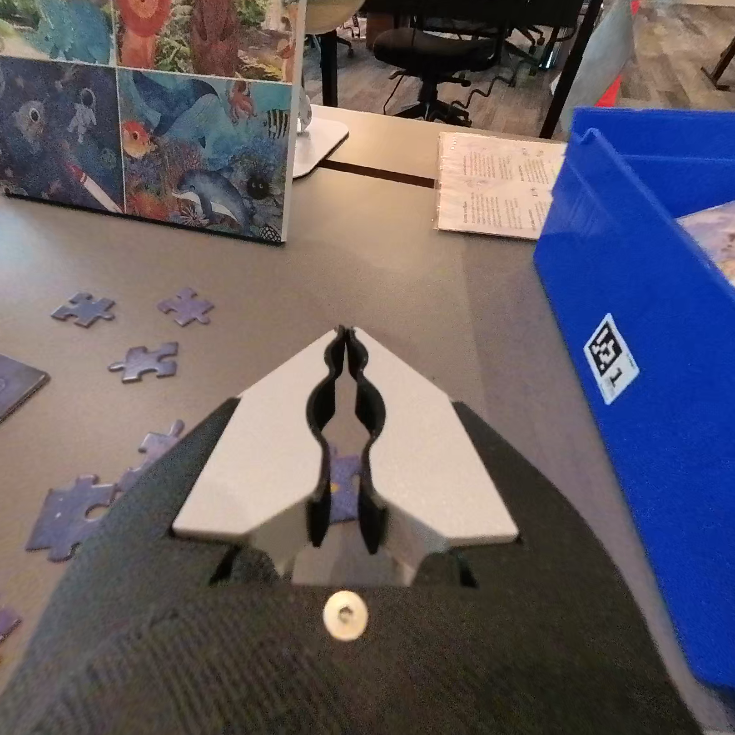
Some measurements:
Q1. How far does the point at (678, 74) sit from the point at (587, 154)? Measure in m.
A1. 4.246 meters

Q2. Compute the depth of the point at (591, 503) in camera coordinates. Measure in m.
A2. 0.185 meters

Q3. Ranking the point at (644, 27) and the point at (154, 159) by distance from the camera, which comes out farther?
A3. the point at (644, 27)

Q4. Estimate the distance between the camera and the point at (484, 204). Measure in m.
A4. 0.352 meters

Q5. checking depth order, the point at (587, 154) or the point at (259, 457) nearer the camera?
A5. the point at (259, 457)

